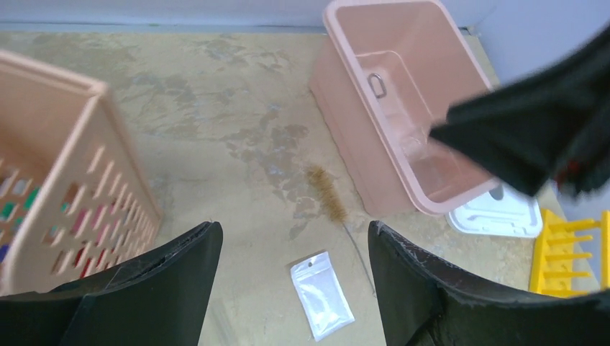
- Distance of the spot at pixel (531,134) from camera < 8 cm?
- no
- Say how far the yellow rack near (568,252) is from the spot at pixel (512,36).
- 46.5 cm
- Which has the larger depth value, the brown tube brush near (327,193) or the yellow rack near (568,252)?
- the yellow rack
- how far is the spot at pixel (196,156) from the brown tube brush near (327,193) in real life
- 19.1 cm
